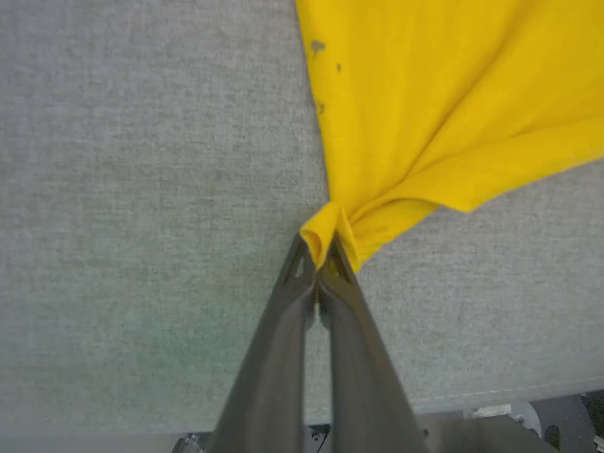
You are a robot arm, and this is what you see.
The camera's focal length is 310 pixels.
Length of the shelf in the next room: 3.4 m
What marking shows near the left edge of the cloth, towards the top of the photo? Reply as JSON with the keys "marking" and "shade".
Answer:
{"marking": "small spots", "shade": "dark"}
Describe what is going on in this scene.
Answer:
Two gripper fingers reach up from the bottom of the photo and hold a bunched corner of yellow fabric. The rest of the fabric spreads towards the upper right over a grey, fabric-like surface. Some cluttered items can be seen past the surface's lower edge.
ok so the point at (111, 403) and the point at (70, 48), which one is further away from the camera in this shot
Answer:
The point at (111, 403).
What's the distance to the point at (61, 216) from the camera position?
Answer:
Approx. 98 mm.
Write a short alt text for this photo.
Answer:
A gripper pinches the corner of a yellow cloth lying on a grey surface.
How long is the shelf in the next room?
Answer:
The shelf in the next room is 3.4 m long.
